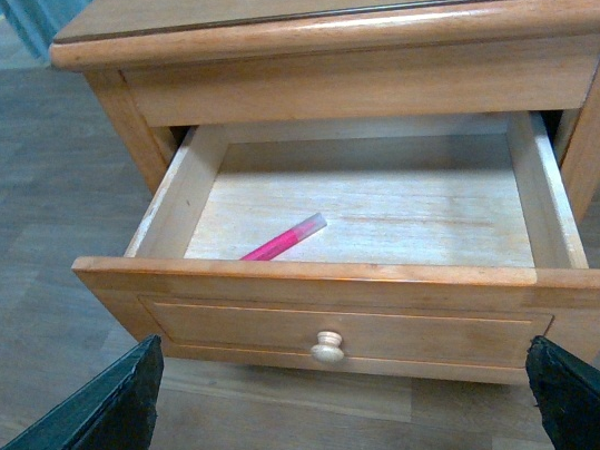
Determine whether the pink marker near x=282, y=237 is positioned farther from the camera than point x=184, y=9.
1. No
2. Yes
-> 2
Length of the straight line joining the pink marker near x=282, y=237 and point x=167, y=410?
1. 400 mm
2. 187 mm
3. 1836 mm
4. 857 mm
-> 1
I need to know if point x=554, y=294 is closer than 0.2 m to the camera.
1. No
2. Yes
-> 1
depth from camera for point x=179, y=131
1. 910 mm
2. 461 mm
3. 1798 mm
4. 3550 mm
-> 2
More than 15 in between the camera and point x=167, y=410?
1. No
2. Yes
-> 2
